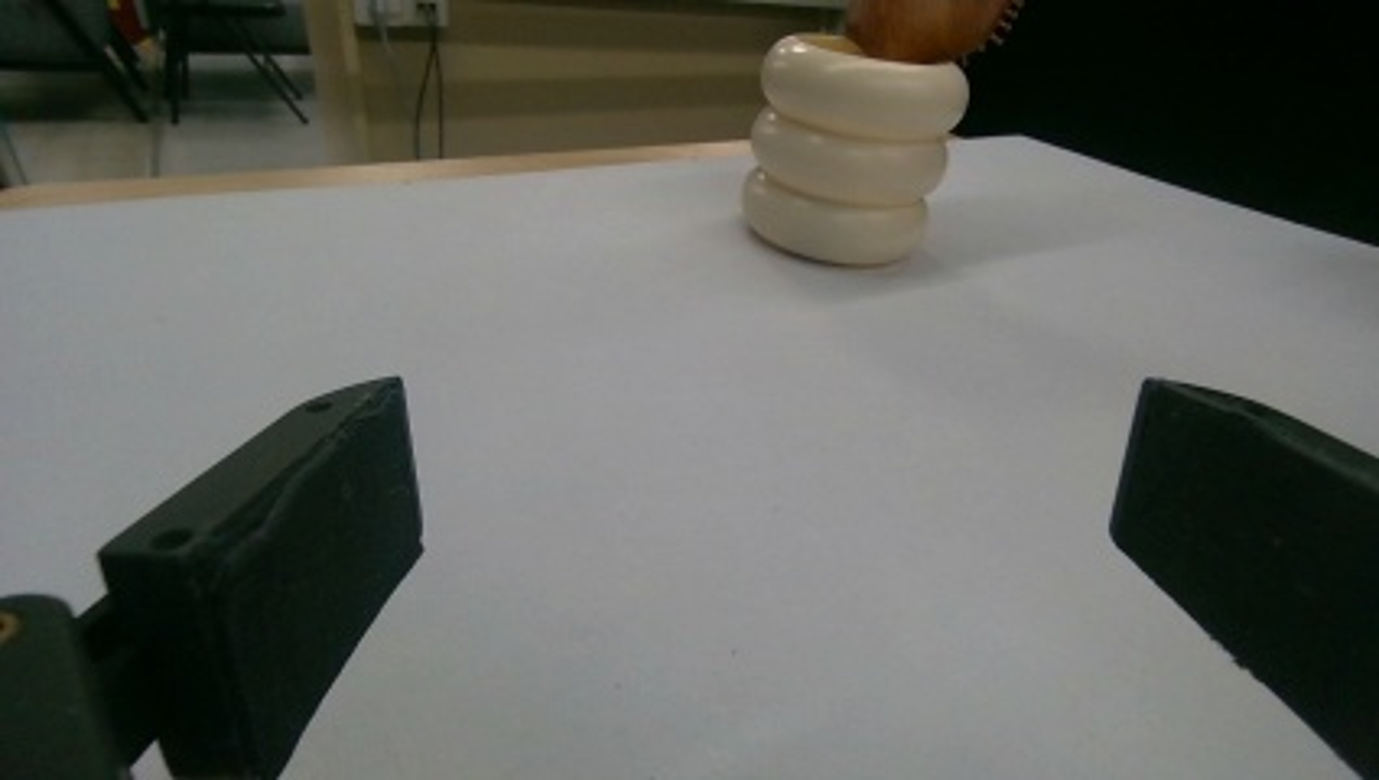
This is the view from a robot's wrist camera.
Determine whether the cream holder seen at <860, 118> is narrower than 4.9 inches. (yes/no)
yes
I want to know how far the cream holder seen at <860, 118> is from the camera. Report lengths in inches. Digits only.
12.9
